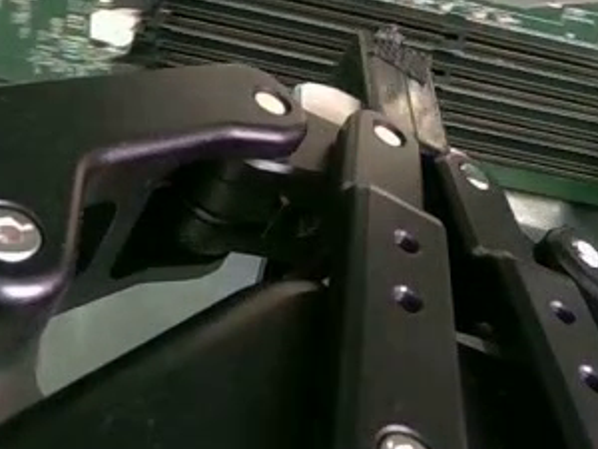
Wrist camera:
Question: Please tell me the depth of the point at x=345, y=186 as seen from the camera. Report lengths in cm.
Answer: 11 cm, roughly.

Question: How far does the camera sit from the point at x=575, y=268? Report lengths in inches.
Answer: I'd estimate 5 in.

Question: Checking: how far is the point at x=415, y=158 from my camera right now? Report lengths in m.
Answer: I'd estimate 0.12 m.

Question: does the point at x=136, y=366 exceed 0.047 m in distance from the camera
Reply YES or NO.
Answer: YES

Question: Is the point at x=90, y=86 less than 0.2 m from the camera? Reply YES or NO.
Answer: YES

